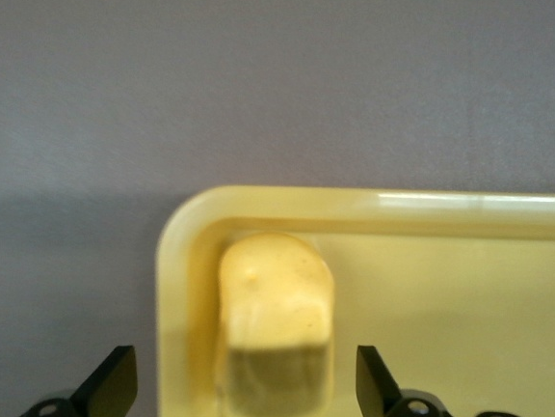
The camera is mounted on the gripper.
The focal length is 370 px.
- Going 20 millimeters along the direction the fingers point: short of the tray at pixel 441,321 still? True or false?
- True
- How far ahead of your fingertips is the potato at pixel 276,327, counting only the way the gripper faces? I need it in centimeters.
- Around 1.0 centimeters forward.
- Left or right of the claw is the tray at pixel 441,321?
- The answer is right.
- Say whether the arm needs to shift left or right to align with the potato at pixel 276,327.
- My answer: right.
